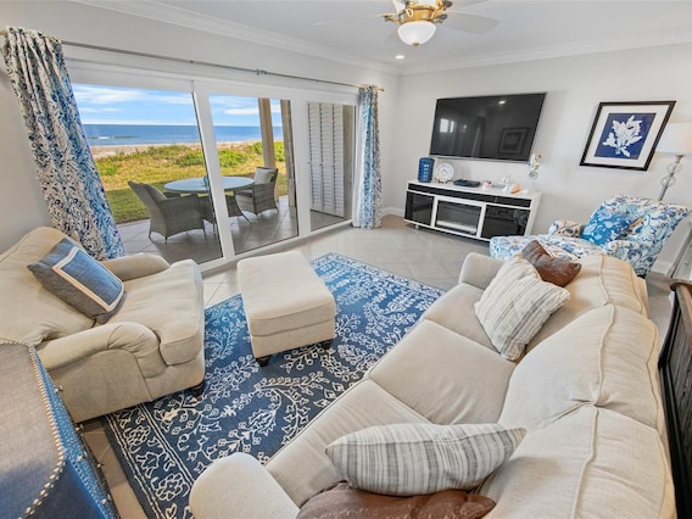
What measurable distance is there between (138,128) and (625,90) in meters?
4.89

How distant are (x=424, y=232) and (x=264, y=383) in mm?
3434

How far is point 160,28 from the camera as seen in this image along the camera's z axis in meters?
2.39

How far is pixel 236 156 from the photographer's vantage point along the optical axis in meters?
3.28

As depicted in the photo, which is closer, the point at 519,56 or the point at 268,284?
the point at 268,284

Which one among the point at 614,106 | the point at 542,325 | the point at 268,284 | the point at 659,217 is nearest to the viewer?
the point at 542,325

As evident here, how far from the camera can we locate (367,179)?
4506 mm

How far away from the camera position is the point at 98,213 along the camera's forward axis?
2.28 metres

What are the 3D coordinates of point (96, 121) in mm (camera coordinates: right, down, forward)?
(-1980, -1098, 2348)

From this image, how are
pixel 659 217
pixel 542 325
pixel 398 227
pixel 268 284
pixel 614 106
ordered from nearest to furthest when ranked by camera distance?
pixel 542 325 < pixel 268 284 < pixel 659 217 < pixel 614 106 < pixel 398 227

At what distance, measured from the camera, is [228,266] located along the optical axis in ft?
11.2

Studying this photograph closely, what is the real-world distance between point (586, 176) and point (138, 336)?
4.67m

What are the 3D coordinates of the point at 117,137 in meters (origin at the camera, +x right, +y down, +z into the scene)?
(-1.93, -1.03, 2.50)

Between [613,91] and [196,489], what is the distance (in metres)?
4.77

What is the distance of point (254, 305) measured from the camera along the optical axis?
1.88m

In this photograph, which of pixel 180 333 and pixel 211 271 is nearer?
pixel 180 333

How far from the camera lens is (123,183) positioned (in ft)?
8.81

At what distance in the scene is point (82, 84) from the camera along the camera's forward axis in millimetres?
2199

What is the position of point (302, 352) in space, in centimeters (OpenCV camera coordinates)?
(-31, 67, 210)

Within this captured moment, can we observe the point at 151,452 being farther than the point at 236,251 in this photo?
No

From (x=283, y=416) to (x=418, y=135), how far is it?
14.6 feet

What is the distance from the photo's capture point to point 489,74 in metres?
3.83

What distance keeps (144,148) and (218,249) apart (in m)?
1.21
